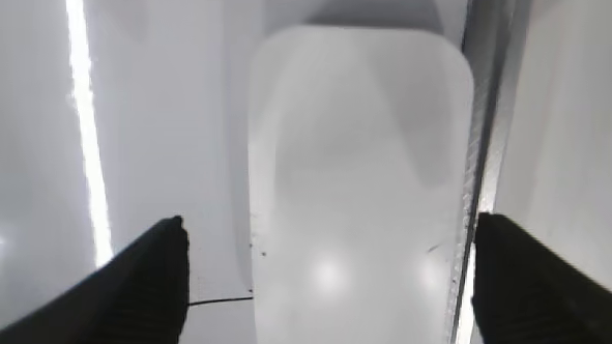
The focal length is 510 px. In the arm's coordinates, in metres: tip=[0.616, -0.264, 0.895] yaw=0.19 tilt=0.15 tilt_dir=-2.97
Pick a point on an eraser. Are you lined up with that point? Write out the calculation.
Eraser: pixel (356, 212)
Going straight down, the gripper lands at: (344, 170)
Error right in the image ~ 0.003 m
Error up in the image ~ -0.014 m
Image right, in the arm's axes = (cos(yaw), sin(yaw)) = (cos(0.19), sin(0.19)) = (0.982, 0.189)
Image up, in the arm's axes = (-sin(yaw), cos(yaw)) = (-0.189, 0.982)
Move = error right * image right + error up * image up = 0.003 * (0.982, 0.189) + (-0.014) * (-0.189, 0.982) = (0.006, -0.013) m
Goal = tip + move = (0.616, -0.264) + (0.006, -0.013) = (0.622, -0.277) m
Length of the move = sqrt(0.006**2 + (-0.013)**2) = 0.014 m
Lined up (within 0.02 m)? 0.014 < 0.02, so yes
